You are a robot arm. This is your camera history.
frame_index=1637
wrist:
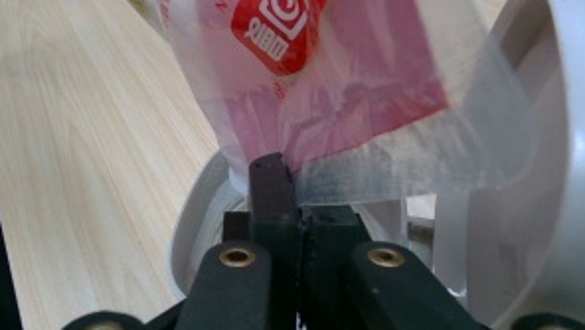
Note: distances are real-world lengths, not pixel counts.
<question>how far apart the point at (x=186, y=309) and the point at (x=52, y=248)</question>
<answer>0.245 meters.</answer>
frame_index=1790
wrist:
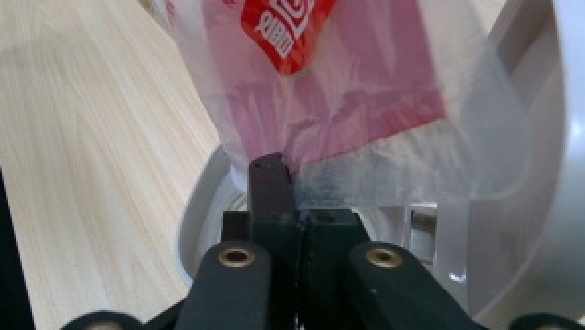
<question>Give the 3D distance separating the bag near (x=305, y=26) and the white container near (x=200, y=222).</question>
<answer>0.090 meters.</answer>
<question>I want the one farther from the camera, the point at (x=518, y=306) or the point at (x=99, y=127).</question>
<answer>The point at (x=99, y=127).</answer>
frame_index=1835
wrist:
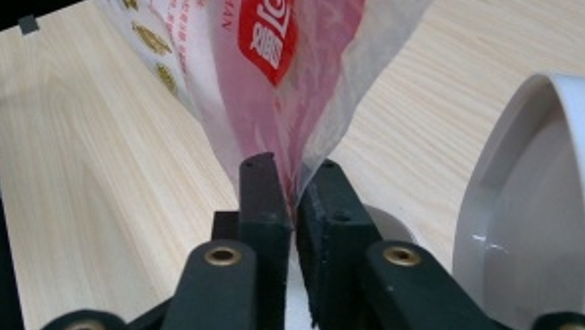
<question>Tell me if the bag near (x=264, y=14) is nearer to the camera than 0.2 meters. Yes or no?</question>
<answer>Yes.</answer>
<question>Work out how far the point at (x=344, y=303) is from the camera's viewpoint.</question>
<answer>0.081 meters.</answer>
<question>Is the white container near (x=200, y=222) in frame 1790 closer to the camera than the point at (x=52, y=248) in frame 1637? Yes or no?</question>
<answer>Yes.</answer>
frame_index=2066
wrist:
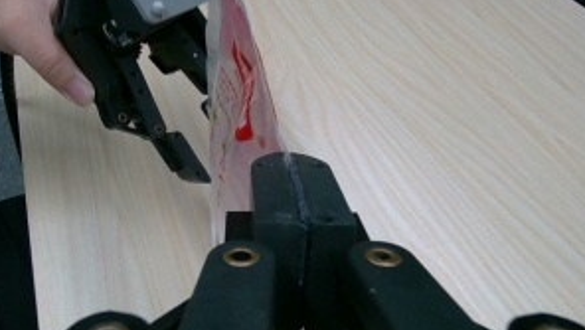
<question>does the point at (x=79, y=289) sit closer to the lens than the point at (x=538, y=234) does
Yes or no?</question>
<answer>Yes.</answer>
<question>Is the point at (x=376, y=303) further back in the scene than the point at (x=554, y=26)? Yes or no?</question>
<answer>No.</answer>
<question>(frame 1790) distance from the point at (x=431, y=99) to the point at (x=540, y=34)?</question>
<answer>0.054 meters.</answer>
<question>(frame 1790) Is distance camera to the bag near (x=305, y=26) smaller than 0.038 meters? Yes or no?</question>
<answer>No.</answer>
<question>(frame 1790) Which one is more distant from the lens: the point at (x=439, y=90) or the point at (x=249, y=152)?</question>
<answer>The point at (x=249, y=152).</answer>
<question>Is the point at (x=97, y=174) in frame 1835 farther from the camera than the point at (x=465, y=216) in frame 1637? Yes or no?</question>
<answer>Yes.</answer>
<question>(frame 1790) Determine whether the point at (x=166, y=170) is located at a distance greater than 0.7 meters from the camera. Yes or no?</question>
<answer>No.</answer>
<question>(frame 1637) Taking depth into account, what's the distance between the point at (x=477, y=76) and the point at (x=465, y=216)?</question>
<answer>0.078 meters.</answer>
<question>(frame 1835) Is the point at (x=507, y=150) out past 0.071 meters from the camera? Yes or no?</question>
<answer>Yes.</answer>
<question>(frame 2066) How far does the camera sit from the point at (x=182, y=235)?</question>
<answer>0.312 meters.</answer>
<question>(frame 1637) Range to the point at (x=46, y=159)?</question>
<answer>0.305 meters.</answer>
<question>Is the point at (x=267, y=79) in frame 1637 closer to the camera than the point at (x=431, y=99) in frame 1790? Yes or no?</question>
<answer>No.</answer>
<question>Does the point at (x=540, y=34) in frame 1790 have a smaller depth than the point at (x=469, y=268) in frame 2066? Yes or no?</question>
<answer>Yes.</answer>
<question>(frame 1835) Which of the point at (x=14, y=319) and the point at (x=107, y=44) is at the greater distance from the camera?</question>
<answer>The point at (x=107, y=44).</answer>
